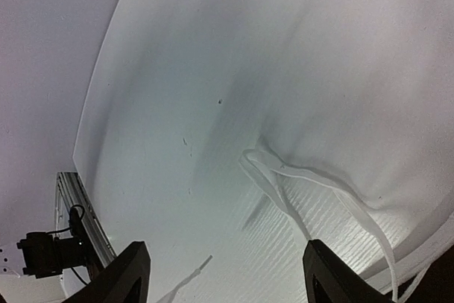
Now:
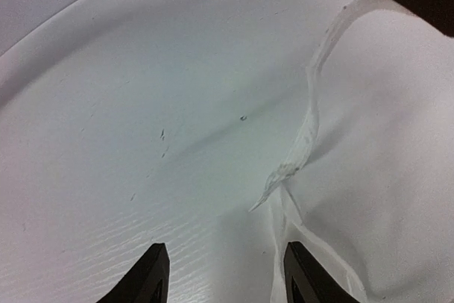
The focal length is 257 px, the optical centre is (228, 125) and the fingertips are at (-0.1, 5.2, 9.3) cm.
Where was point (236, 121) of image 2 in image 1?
[218, 106]
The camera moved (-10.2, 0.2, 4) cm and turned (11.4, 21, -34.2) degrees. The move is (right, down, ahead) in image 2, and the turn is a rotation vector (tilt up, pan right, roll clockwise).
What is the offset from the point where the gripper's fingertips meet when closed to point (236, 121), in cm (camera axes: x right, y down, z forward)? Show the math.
Same point in image 1: (218, 106)
Lens distortion: small
Without the rotation = (218, 106) rotated by (-11.4, -21, 34.2) degrees = (122, 124)
Disparity in x = 122 - 236 = -114 px
Pixels from centre = 122 - 228 = -106 px
Depth = (focal length * move right - pixels from centre * move ahead) / disparity = (257 * (-10.2) - (-106) * 4) / (-114) = (-2621.4 - (-424)) / (-114) = -2197.4 / (-114) = 19.3 cm
Right of the camera = (x - centre x) * depth / focal length = (236 - 228) * 19.3 / 257 = 0.6 cm
Down from the camera = (y - centre y) * depth / focal length = (121 - 125) * 19.3 / 257 = -0.3 cm
From the fingertips = (right, down, depth) - fingertips = (0.6, -0.3, 19.3) - (-0.1, 5.2, 9.3) = (0.7, -5.5, 10.0) cm
Would closing now pinch that exact spot? no
